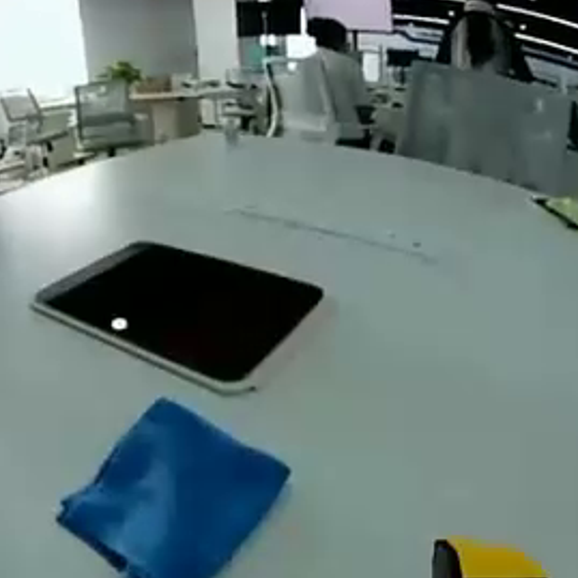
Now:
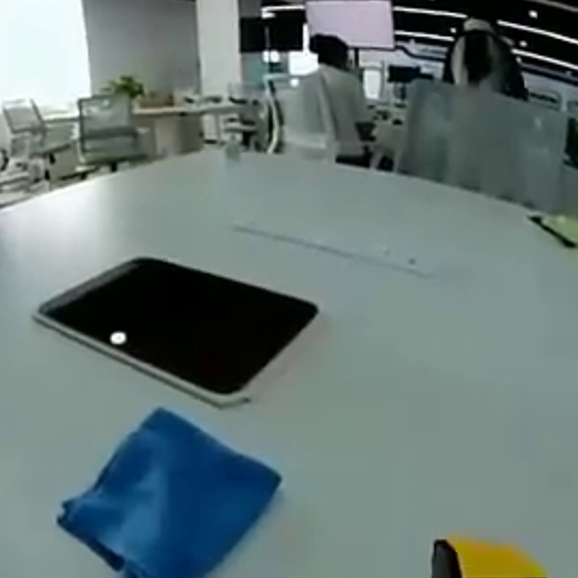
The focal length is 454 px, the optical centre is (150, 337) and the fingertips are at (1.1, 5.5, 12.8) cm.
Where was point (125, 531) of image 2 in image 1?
[127, 531]
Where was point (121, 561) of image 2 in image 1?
[124, 562]
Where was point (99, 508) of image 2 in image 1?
[100, 505]
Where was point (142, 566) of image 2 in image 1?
[147, 569]
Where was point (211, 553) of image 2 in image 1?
[219, 552]
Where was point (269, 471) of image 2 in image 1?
[278, 464]
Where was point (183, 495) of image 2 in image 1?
[189, 491]
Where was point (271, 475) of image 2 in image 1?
[280, 469]
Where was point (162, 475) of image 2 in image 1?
[166, 471]
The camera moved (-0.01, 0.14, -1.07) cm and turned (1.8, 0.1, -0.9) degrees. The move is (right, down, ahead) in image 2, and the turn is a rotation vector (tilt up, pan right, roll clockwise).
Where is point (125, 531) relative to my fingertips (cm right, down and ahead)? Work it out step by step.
In image 1: (127, 531)
Lens distortion: too large to triangulate
Depth ≈ 20.9 cm
Right of the camera ≈ -1.2 cm
Down from the camera ≈ 9.6 cm
From the fingertips = (right, down, depth) - fingertips = (-1.2, 9.6, 20.9) - (1.1, 5.5, 12.8) = (-2.3, 4.1, 8.1) cm
Between the fingers? no
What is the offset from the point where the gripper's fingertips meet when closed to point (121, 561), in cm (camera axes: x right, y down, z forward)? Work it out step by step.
In image 1: (124, 562)
Lens distortion: too large to triangulate
Depth ≈ 19.9 cm
Right of the camera ≈ -1.4 cm
Down from the camera ≈ 10.8 cm
From the fingertips = (right, down, depth) - fingertips = (-1.4, 10.8, 19.9) - (1.1, 5.5, 12.8) = (-2.5, 5.3, 7.1) cm
Between the fingers? no
